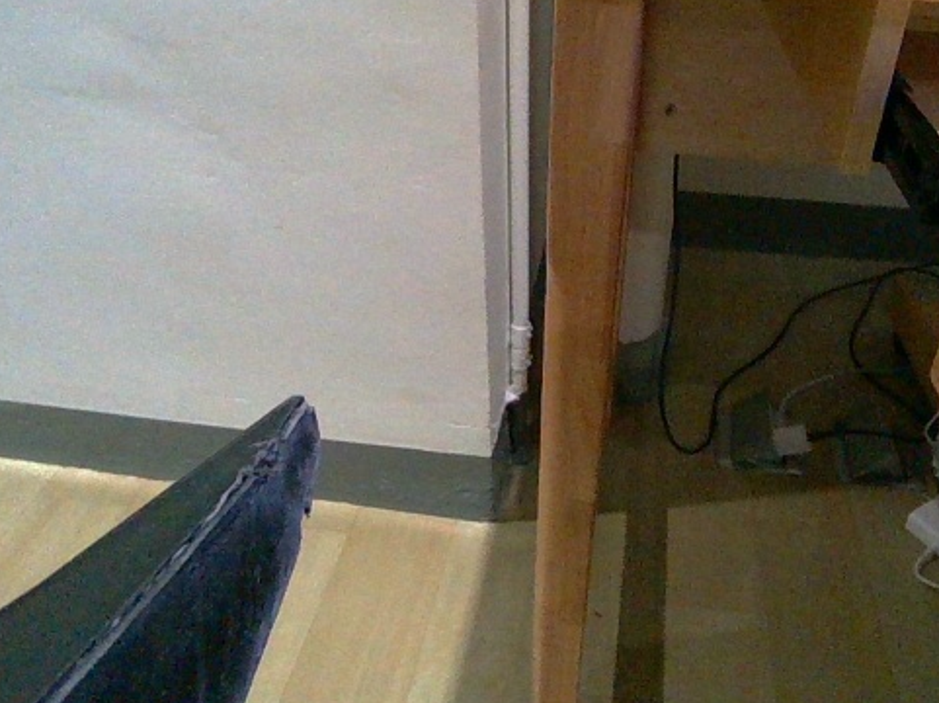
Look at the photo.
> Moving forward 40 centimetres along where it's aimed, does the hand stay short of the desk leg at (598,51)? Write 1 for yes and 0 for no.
0
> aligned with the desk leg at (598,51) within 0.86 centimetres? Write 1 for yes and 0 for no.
0
